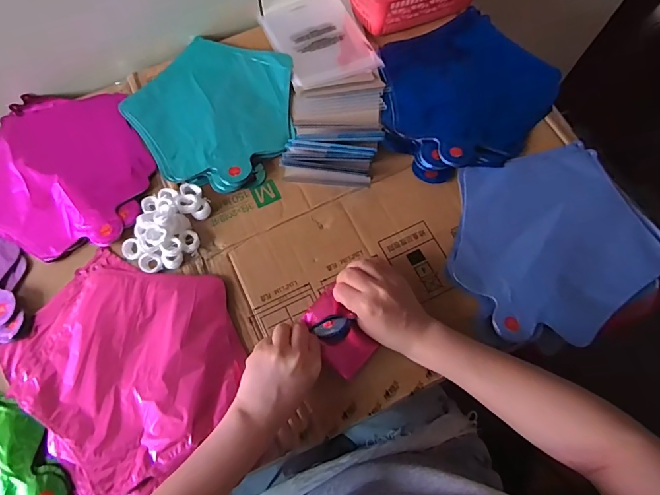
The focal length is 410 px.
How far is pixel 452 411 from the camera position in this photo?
0.642 metres

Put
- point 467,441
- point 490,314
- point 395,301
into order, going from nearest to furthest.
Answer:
point 395,301, point 490,314, point 467,441

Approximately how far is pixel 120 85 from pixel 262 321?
423 mm

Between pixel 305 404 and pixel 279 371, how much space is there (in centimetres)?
8.2

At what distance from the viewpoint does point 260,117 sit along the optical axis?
56.4 centimetres

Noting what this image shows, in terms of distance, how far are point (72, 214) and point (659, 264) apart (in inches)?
28.35

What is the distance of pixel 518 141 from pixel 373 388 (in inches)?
14.71

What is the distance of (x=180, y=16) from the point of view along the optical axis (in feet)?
2.004

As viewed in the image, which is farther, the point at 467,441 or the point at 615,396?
the point at 615,396

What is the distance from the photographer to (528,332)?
18.58 inches

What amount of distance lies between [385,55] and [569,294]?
0.415 m

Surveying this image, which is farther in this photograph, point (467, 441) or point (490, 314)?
point (467, 441)

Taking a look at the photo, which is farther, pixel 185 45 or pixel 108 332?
pixel 185 45

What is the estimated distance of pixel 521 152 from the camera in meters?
0.566

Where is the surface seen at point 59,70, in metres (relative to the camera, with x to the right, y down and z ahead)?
(-0.397, -0.260, 0.571)

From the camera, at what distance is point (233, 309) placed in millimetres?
475

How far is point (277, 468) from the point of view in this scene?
0.535 metres

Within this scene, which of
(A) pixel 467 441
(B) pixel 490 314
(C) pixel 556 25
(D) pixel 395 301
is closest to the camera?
(D) pixel 395 301

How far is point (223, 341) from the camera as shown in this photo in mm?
453

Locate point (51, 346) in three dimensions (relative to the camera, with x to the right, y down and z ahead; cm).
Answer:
(-32.3, 11.4, 44.9)

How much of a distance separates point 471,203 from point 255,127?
0.302 metres

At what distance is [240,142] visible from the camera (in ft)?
1.765

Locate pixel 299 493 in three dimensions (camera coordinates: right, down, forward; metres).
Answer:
(-0.040, 0.318, 0.524)
